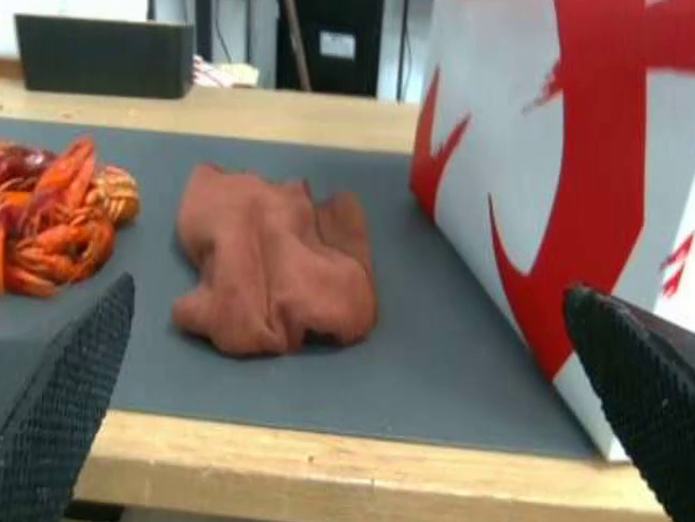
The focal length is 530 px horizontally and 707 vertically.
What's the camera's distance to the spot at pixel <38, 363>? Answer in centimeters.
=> around 8.2cm
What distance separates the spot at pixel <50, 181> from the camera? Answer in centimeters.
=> around 36.1cm
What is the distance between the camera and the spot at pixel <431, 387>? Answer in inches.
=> around 11.4in
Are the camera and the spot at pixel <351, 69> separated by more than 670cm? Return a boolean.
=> false
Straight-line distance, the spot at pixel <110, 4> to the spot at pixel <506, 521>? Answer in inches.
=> around 29.9in
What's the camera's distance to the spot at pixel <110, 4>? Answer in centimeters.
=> around 75.0cm
